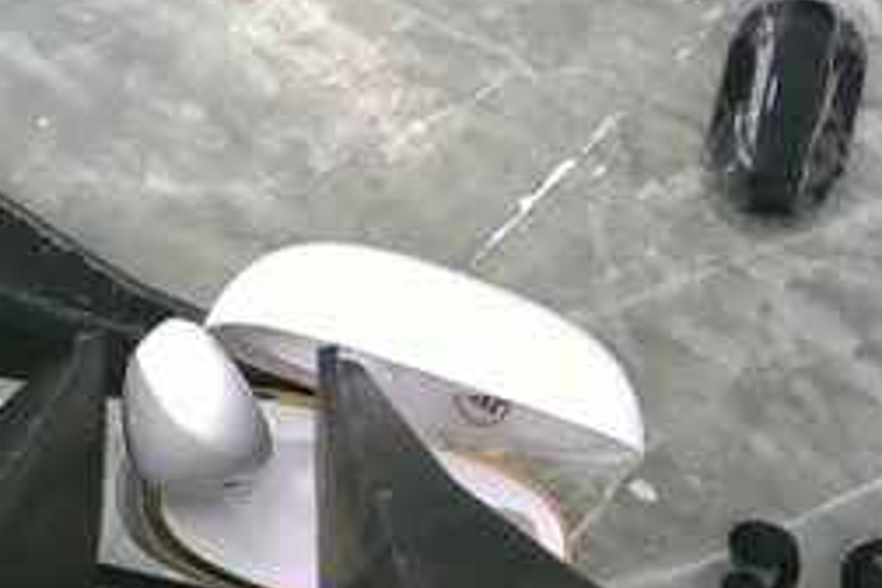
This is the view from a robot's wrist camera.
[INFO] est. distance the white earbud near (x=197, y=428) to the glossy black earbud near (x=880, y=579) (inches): 12.8
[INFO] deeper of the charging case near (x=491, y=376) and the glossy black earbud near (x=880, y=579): glossy black earbud
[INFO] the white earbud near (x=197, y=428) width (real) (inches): 0.5
